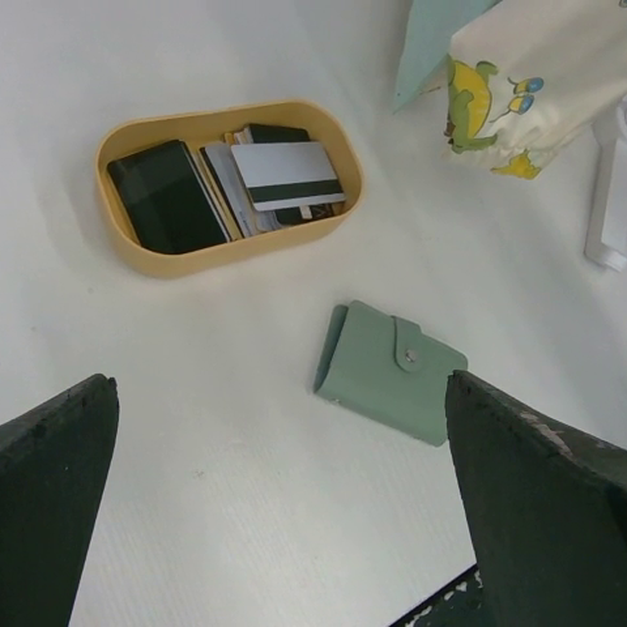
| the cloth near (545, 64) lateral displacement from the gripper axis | 14 cm to the right |
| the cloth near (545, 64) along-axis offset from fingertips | 21 cm |
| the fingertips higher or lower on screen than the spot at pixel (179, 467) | higher |
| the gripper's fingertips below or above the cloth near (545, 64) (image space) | below |
